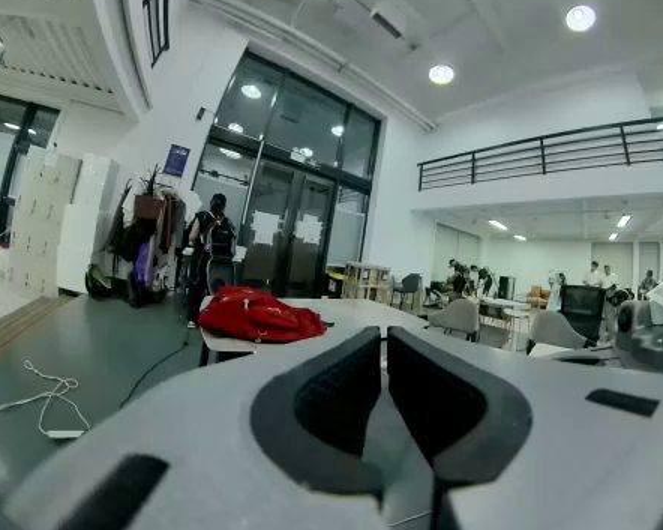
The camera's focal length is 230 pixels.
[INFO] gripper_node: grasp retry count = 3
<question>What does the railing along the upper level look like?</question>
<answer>It is made of dark horizontal bars held by upright posts.</answer>
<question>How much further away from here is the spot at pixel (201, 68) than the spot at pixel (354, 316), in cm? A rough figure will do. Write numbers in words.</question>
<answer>one hundred forty centimetres</answer>
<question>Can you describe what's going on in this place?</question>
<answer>This is a bright, high-ceilinged indoor space with white walls, tall dark-framed windows and doors, and a railed upper level. A red bag rests on a table near the gripper, and a person in dark clothes stands by a rack of hanging clothes. More people, chairs and tables can be seen in the background on the right.</answer>
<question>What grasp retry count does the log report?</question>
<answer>3 retries</answer>
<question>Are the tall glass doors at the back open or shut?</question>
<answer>They look shut.</answer>
